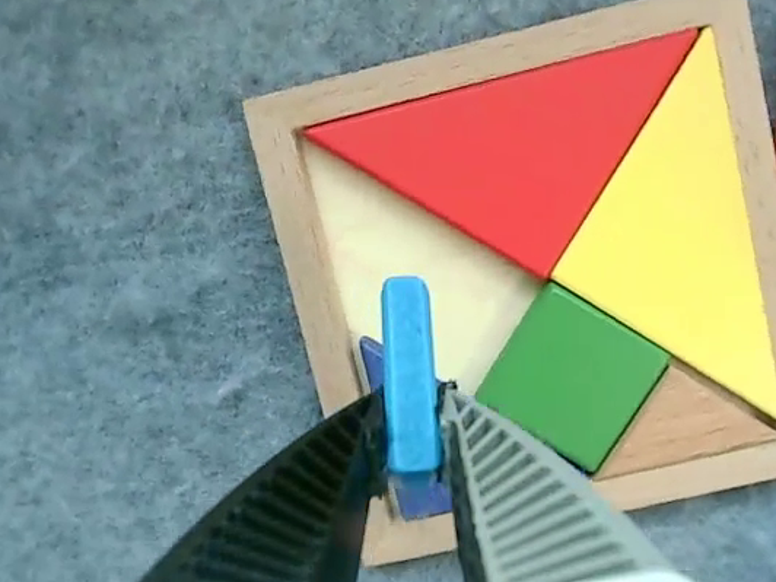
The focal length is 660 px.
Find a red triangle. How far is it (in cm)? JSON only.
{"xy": [524, 145], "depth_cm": 15.7}
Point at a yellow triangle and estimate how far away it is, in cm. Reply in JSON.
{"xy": [677, 226], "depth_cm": 15.8}
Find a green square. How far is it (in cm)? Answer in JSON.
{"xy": [573, 377], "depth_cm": 16.2}
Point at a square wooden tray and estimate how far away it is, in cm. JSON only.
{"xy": [280, 212], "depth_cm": 16.1}
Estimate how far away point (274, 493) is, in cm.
9.9
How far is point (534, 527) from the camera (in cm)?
9.2
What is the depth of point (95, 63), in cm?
16.6
